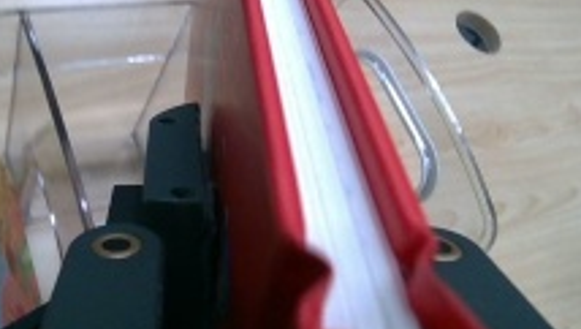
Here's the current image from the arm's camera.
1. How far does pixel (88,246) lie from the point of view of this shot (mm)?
76 mm
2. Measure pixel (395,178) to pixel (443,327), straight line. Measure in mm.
17 mm
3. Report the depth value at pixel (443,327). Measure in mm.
55 mm
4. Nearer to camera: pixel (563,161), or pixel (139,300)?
pixel (139,300)
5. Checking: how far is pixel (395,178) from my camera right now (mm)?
66 mm
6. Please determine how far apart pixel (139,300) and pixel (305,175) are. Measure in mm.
24 mm
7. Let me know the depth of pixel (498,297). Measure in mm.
75 mm
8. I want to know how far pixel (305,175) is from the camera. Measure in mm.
64 mm
